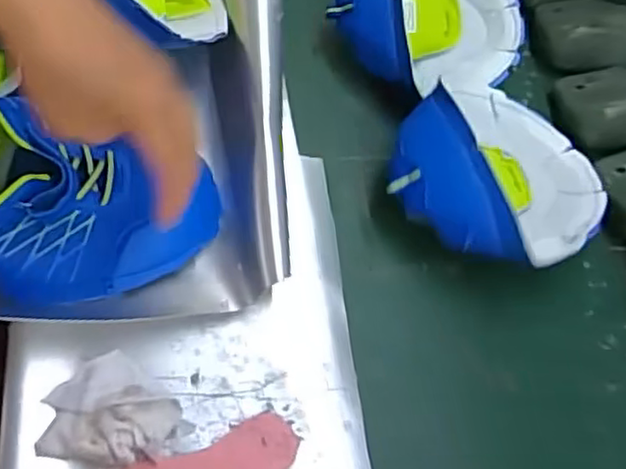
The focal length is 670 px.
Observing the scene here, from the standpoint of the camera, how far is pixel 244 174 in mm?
545

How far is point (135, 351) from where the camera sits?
19.23 inches

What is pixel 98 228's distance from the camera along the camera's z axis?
480mm

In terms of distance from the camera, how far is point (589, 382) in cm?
60.2

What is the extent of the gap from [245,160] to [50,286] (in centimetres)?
18.5

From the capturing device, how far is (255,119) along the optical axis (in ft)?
1.814

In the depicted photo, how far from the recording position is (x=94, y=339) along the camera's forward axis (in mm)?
485

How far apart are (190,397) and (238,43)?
0.954ft

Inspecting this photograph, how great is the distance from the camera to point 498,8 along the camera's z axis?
734 millimetres

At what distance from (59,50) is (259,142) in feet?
0.805

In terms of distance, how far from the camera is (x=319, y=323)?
1.762 feet

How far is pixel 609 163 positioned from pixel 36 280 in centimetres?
53.8

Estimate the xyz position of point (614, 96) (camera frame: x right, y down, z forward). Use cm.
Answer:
(29.0, -13.8, 69.1)

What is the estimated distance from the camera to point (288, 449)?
48.6 cm

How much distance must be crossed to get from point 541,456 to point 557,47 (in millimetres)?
417

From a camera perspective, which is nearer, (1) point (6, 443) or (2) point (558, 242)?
(1) point (6, 443)

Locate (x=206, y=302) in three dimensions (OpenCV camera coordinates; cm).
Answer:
(-8.1, 5.0, 49.9)

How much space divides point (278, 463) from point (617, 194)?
0.404 m

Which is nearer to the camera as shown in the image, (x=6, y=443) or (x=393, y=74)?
(x=6, y=443)

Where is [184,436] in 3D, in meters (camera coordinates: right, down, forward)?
(-0.092, 0.138, 0.473)
